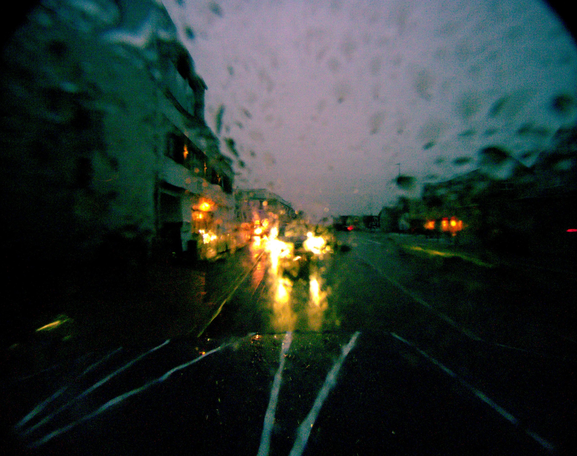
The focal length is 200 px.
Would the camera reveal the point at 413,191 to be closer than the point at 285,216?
Yes

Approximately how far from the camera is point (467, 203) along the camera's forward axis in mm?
33488

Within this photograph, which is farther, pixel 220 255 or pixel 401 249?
pixel 401 249

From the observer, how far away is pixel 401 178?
22958 millimetres

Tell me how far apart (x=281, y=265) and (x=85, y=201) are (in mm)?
7964

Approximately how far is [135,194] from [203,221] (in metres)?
6.04

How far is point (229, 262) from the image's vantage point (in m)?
9.38

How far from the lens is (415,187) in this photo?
51869mm

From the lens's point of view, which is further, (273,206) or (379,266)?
(273,206)

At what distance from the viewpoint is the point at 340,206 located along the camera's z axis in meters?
13.1

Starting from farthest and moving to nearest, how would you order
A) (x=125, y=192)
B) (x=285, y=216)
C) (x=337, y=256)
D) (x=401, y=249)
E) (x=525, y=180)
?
(x=285, y=216), (x=525, y=180), (x=401, y=249), (x=337, y=256), (x=125, y=192)

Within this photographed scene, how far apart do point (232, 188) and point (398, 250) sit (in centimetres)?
1649

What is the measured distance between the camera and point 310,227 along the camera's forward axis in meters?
34.0

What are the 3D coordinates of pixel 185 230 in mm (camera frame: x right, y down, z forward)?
(-5500, 27, 10709)

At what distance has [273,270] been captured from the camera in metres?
8.00

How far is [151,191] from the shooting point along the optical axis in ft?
25.8

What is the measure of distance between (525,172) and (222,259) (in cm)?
4717

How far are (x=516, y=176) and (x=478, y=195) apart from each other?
5.86m

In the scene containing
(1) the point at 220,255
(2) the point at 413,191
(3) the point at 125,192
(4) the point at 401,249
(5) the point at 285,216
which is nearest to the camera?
(3) the point at 125,192

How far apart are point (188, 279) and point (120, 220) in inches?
153

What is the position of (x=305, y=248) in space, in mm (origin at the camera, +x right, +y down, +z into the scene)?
(671, 768, 8449)

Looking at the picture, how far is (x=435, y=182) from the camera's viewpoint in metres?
50.1

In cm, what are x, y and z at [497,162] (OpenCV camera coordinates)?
(3521, -1149, 3434)
